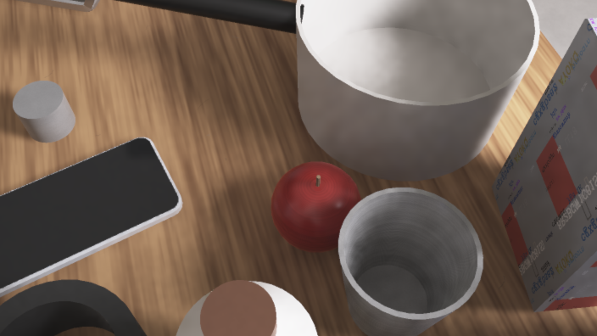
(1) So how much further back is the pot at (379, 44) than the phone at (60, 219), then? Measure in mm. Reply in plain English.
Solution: Looks like 103 millimeters.
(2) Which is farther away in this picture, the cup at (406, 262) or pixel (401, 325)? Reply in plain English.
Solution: The more distant is the cup at (406, 262).
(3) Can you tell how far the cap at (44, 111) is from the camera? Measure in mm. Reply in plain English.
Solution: Maybe 442 millimeters.
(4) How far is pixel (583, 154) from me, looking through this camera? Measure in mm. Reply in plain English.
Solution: Its depth is about 318 millimeters.
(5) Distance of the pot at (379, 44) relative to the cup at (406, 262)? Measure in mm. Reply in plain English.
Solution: Close to 212 millimeters.
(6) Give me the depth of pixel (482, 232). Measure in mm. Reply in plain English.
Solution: 427 millimeters from the camera.
